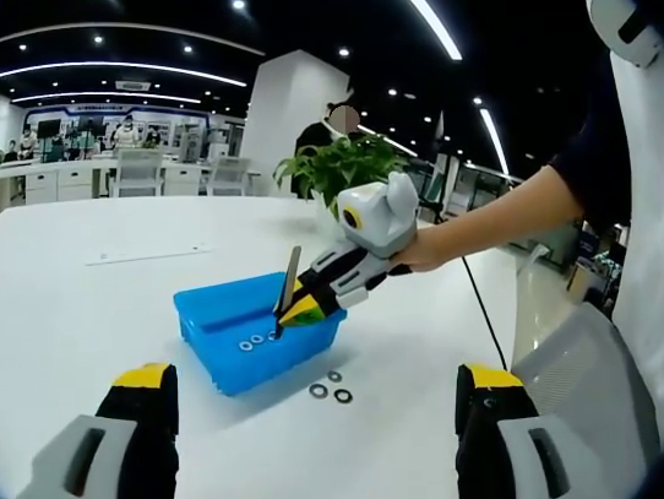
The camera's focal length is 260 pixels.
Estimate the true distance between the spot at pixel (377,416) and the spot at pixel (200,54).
5.280 metres.

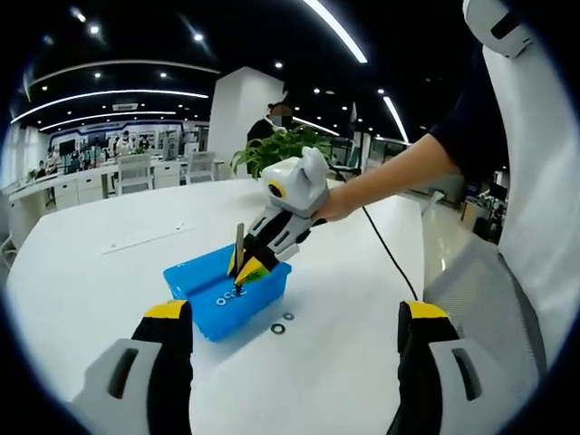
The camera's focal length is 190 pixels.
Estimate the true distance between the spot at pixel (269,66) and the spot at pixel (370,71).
1.948 metres.

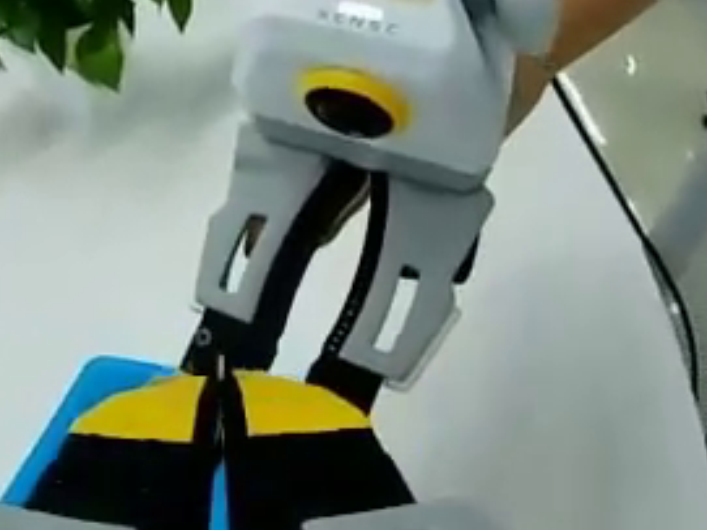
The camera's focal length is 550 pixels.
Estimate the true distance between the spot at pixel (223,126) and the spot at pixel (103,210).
0.188 metres.

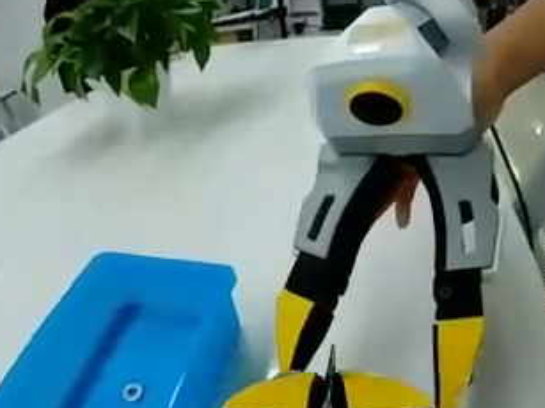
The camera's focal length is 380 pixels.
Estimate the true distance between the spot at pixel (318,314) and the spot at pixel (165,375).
0.124 metres.

